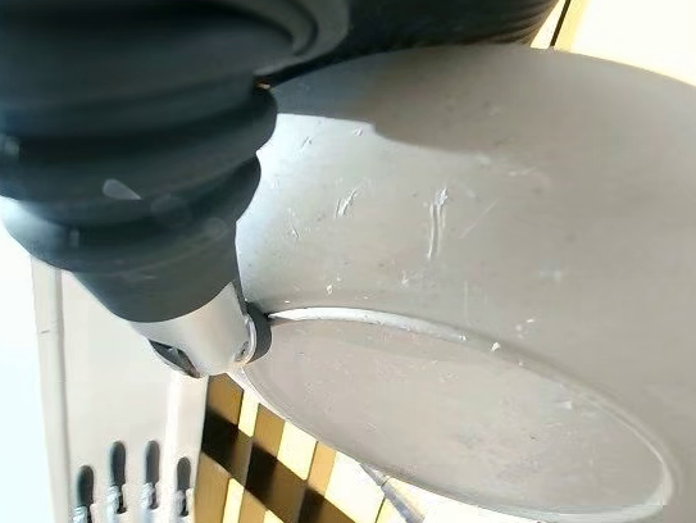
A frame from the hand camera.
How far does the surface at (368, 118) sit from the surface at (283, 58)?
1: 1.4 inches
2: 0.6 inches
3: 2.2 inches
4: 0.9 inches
1: 1.4 inches
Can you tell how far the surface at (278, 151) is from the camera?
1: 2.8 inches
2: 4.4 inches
2: 4.4 inches
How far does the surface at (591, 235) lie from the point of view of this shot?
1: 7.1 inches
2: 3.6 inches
2: 3.6 inches
